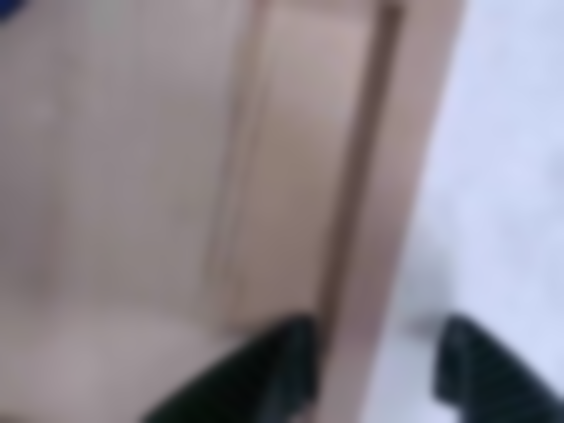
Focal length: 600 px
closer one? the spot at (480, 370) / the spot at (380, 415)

spot at (480, 370)

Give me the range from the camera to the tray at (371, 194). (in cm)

11.3

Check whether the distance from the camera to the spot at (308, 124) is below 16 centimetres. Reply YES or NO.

YES

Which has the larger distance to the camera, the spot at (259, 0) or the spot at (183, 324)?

spot at (183, 324)

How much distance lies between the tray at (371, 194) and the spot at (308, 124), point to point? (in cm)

1.7

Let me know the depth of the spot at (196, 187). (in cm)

12.0

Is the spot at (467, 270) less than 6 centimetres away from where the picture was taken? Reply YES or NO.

NO

